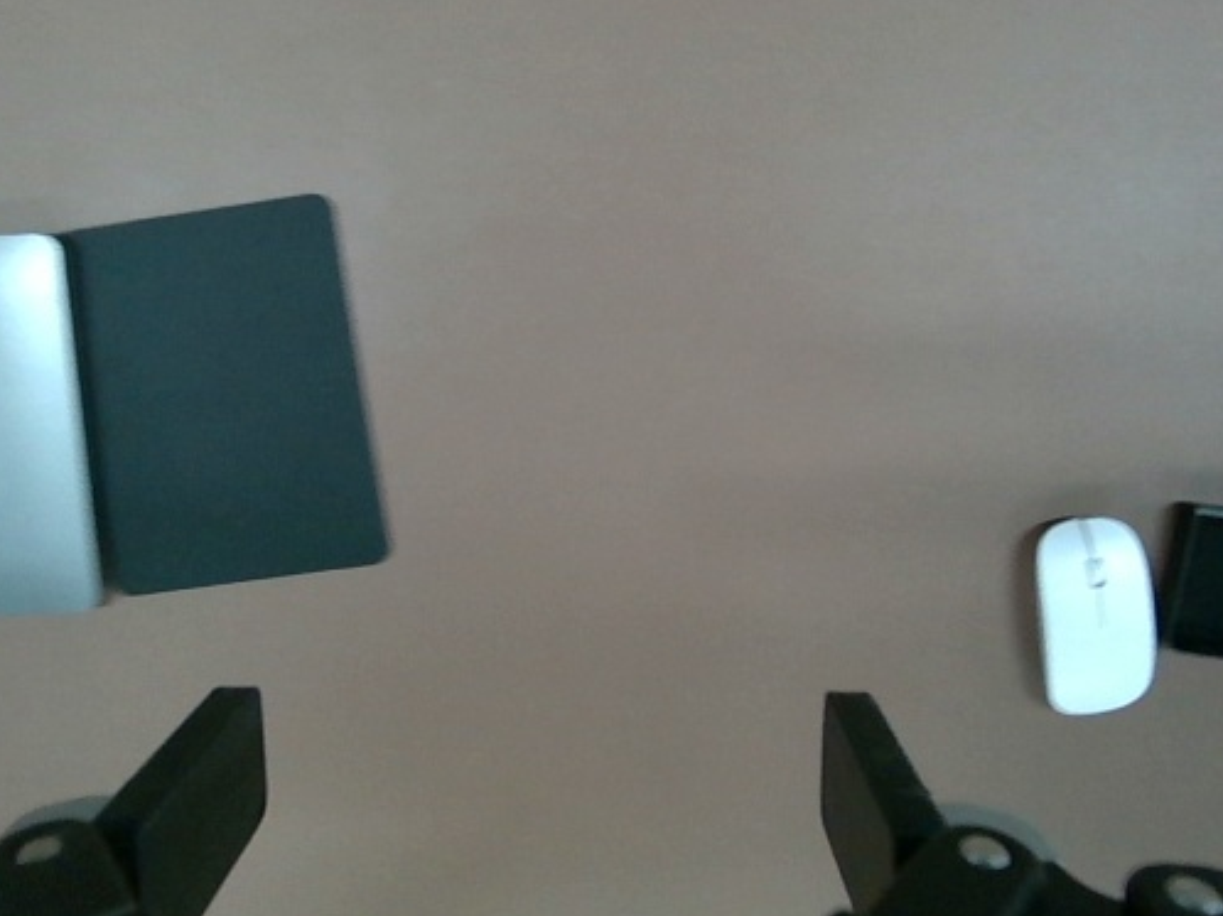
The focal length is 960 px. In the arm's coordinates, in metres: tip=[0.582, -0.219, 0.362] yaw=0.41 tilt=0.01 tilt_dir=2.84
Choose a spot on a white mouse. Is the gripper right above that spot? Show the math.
White mouse: pixel (1094, 570)
Spot straight below the gripper: (590, 443)
Gap right in the picture ≈ 0.271 m
Gap up in the picture ≈ -0.071 m
Picture right, in the arm's axes = (cos(yaw), sin(yaw)) = (cos(0.41), sin(0.41)) = (0.917, 0.399)
Picture up, in the arm's axes = (-sin(yaw), cos(yaw)) = (-0.399, 0.917)
Move = gap right × picture right + gap up × picture up = 0.271 × (0.917, 0.399) + (-0.071) × (-0.399, 0.917) = (0.277, 0.043) m
New position = tip + move = (0.582, -0.219) + (0.277, 0.043) = (0.859, -0.176) m
Distance to move = √(0.277² + 0.043²) = 0.280 m
Lined up (within 0.02 m)? 0.280 ≥ 0.02, so no
